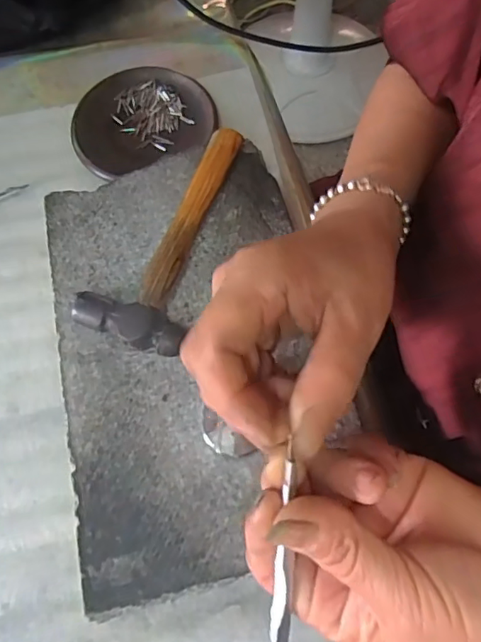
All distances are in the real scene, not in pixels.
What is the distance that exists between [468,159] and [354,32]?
3.616ft

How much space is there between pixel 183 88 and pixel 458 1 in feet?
0.73

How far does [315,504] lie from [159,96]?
1.104ft

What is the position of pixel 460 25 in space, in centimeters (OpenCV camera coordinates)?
(12.9, -17.4, 28.7)

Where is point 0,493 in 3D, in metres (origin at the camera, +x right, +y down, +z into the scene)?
(-0.140, 0.094, 0.334)

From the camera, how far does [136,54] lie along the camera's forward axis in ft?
1.46

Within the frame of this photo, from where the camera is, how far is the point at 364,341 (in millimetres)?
216

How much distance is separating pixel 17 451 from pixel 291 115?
2.906 feet

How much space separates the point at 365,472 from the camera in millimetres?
213

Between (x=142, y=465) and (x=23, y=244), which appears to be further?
(x=23, y=244)

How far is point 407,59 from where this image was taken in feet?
1.03

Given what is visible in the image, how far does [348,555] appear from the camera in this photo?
209 millimetres

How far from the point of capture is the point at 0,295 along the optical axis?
0.37 meters

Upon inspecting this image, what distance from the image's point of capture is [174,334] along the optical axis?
11.48 inches

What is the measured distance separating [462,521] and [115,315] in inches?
7.26

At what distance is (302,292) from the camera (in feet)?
0.69

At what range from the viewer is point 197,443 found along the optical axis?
0.966 ft

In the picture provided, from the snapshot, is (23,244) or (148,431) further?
(23,244)

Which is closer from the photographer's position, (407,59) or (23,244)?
(407,59)

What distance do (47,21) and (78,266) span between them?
0.27m

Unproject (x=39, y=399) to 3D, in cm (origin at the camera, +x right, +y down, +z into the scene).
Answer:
(-12.7, 4.5, 35.2)
